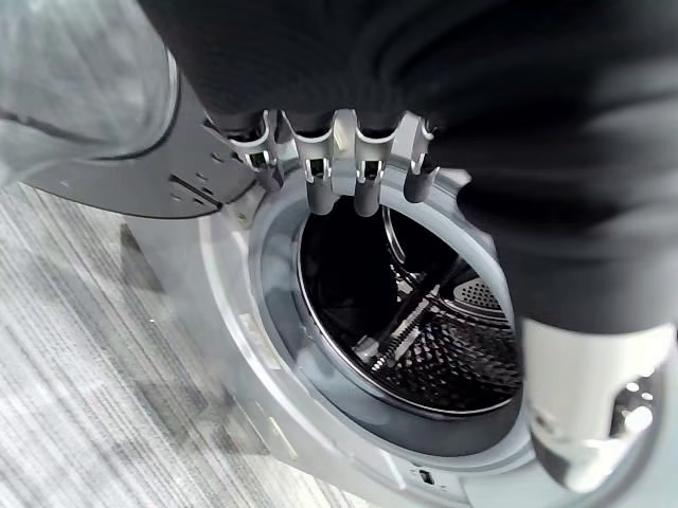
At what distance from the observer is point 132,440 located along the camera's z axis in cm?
52.4

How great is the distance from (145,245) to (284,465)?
508mm

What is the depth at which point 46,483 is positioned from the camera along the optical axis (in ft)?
1.480

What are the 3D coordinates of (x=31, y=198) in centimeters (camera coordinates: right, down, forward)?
(-46.9, -11.3, 49.0)

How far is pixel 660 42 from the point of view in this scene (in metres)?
0.040

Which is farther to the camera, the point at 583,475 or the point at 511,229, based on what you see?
the point at 583,475

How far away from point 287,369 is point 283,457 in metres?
0.262

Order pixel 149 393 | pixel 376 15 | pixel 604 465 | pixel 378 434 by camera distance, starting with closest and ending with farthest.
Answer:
pixel 376 15 < pixel 604 465 < pixel 378 434 < pixel 149 393

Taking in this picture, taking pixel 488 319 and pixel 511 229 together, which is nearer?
pixel 511 229

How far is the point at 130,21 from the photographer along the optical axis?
181 millimetres

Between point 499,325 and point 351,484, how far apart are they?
38.3cm

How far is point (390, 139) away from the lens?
0.423 ft

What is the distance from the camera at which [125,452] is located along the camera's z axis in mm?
516

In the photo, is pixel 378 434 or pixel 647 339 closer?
pixel 647 339

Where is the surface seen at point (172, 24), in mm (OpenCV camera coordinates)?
(-32, -46, 61)

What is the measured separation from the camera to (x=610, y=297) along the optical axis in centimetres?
6.5

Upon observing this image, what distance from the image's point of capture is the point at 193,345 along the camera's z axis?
0.604 m

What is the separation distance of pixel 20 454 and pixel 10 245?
0.948 feet

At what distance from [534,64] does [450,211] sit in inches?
7.34

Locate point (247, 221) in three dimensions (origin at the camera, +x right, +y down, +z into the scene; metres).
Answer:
(-0.104, -0.055, 0.348)

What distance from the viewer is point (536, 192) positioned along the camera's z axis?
0.201 feet

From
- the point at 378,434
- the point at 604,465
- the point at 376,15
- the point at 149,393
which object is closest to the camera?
the point at 376,15

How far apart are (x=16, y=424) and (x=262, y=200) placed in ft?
1.554
